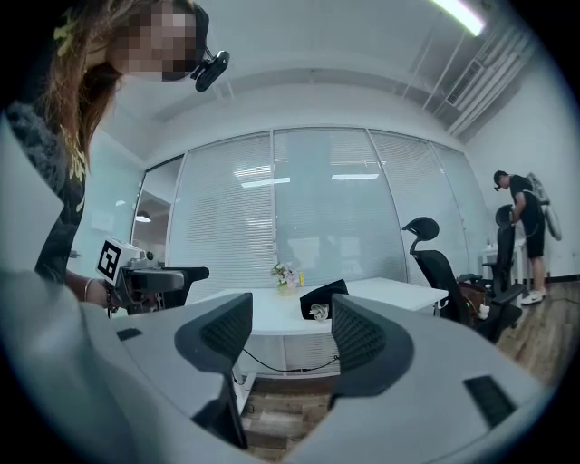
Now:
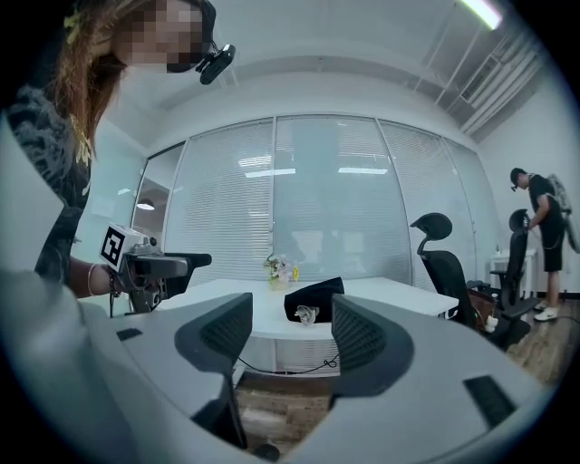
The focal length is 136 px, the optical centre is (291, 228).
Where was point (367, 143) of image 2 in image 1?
[359, 152]
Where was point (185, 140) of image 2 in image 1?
[183, 152]
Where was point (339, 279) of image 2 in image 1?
[342, 281]
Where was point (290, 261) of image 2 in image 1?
[295, 268]
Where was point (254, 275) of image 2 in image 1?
[258, 284]
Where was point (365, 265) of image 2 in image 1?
[362, 267]
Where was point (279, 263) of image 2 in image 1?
[286, 270]
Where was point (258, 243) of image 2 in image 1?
[262, 252]
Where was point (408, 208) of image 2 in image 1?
[399, 211]
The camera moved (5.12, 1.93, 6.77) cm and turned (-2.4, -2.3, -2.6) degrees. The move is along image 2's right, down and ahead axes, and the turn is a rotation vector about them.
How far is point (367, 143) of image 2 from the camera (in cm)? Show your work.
Same point in image 1: (359, 152)
Lens distortion: too large to triangulate
Depth ≈ 107.5 cm
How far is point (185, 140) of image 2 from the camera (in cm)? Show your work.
Same point in image 1: (183, 152)
Lens distortion: too large to triangulate
Depth ≈ 128.2 cm
